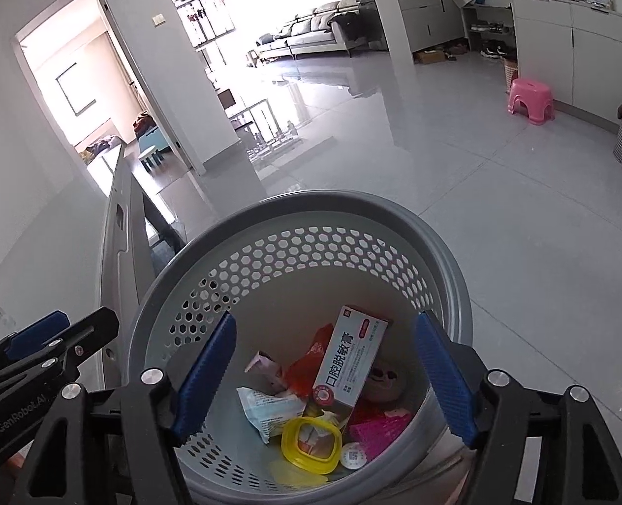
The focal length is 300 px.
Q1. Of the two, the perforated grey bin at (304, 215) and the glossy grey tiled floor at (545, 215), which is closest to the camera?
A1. perforated grey bin

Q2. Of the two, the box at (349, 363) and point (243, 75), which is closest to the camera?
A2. box at (349, 363)

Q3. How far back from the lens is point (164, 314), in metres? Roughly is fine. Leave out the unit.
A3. 0.26

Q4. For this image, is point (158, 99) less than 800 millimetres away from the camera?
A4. No.

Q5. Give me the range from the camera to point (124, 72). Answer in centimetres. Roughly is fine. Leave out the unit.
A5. 419

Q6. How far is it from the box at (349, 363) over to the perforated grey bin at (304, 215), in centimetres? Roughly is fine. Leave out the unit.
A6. 16

